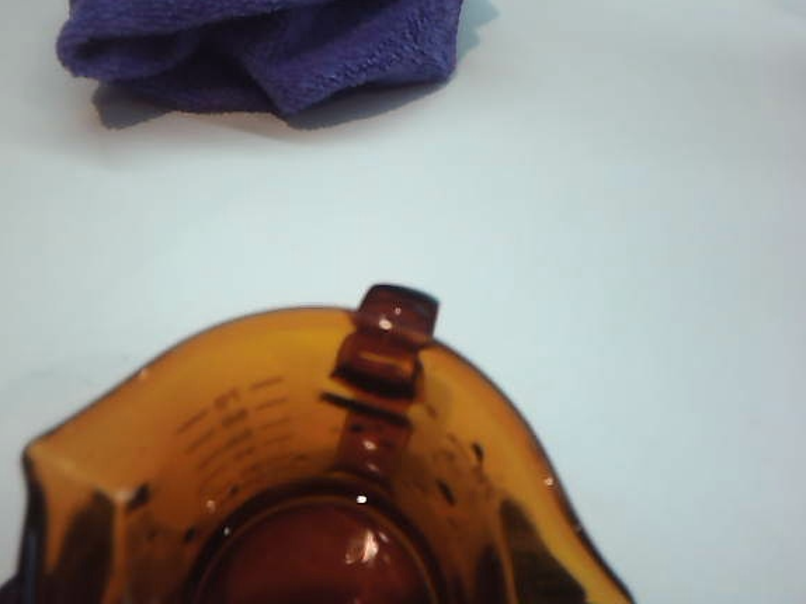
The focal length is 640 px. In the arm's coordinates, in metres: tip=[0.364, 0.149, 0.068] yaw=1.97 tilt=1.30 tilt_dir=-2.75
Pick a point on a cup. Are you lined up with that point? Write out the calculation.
Cup: at (316, 492)
Where the gripper would land, going straight down: (308, 574)
Error right in the image ≈ 0.000 m
Error up in the image ≈ 0.014 m
Image right, in the arm's axes = (cos(yaw), sin(yaw)) = (cos(1.97), sin(1.97)) = (-0.389, 0.921)
Image up, in the arm's axes = (-sin(yaw), cos(yaw)) = (-0.921, -0.389)
Move = error right · image right + error up · image up = 0.000 · (-0.389, 0.921) + 0.014 · (-0.921, -0.389) = (-0.013, -0.005) m
Target = tip + move = (0.364, 0.149) + (-0.013, -0.005) = (0.351, 0.144) m
Length of the move = √((-0.013)² + (-0.005)²) = 0.014 m
Lined up (within 0.02 m)? 0.014 < 0.02, so yes
